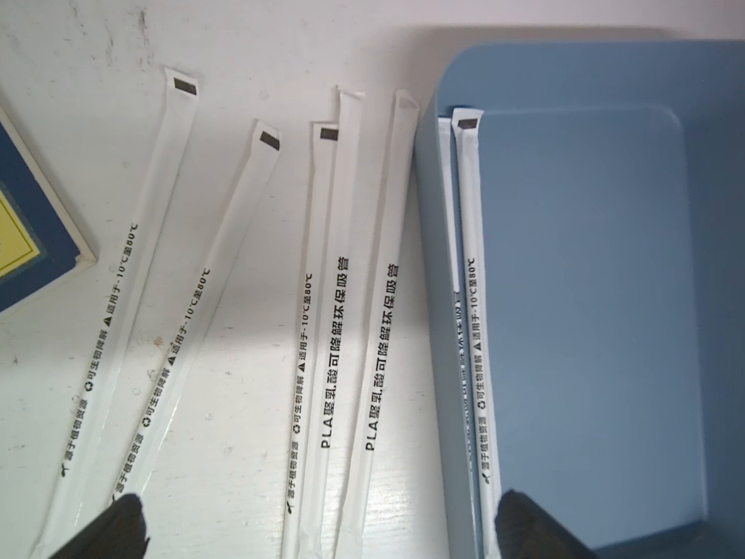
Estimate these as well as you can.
> Q: in the gripper's frame, how should the end effector translate to align with the shallow blue-grey plastic storage box at [638, 196]?
right: 17.9 centimeters, up: 5.0 centimeters
> Robot self-check: advance 9.3 centimeters in gripper direction; still short of the shallow blue-grey plastic storage box at [638, 196]? Reply YES or NO.
YES
